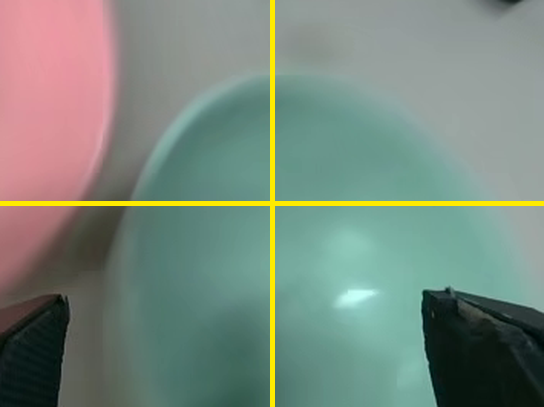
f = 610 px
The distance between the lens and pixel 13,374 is 7.0 cm.
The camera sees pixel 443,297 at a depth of 10.0 cm.
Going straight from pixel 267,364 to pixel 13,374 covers 11.5 cm.
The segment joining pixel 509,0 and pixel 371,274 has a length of 31.9 cm.
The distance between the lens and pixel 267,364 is 17.8 cm.
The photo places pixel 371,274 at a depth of 21.8 cm.
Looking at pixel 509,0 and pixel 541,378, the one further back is pixel 509,0.
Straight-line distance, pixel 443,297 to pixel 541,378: 3.1 cm.
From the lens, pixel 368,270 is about 21.8 cm away.
